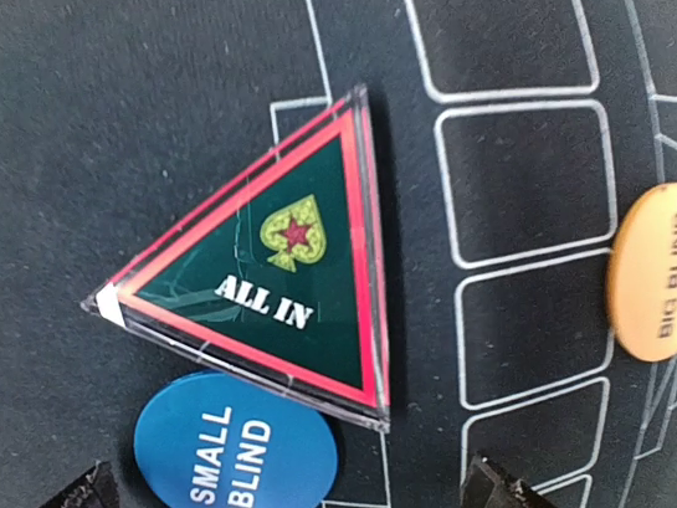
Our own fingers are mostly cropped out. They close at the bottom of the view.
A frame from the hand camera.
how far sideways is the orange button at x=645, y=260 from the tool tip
Right 0.089 m.
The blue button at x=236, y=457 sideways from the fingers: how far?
Left 0.014 m.
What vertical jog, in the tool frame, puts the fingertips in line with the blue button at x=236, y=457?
Up 0.010 m.
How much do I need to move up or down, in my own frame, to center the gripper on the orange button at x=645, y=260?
Up 0.057 m.
